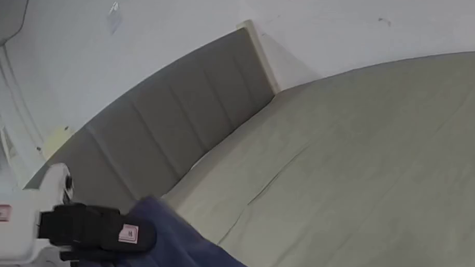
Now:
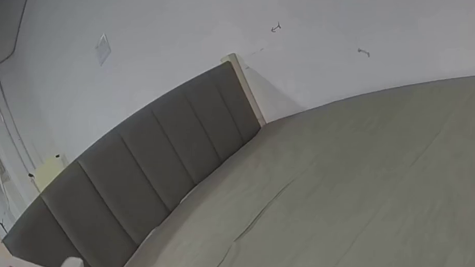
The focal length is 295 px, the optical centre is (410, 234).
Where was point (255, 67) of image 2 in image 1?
[272, 33]
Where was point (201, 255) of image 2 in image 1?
[212, 219]
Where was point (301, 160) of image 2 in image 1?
[318, 125]
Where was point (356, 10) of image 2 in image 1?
out of view
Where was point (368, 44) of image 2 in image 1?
[388, 14]
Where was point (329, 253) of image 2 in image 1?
[348, 217]
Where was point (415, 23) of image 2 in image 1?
out of view
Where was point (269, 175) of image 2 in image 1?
[284, 140]
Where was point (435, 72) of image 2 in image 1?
[457, 44]
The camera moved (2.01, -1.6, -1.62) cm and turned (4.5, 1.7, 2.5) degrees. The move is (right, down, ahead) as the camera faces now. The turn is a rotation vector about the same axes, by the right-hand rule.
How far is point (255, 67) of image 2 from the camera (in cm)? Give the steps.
Same point in image 1: (272, 33)
Lens distortion: too large to triangulate
Depth ≈ 105.8 cm
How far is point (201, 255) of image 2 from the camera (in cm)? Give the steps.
Same point in image 1: (212, 219)
Lens distortion: too large to triangulate
Depth ≈ 50.1 cm
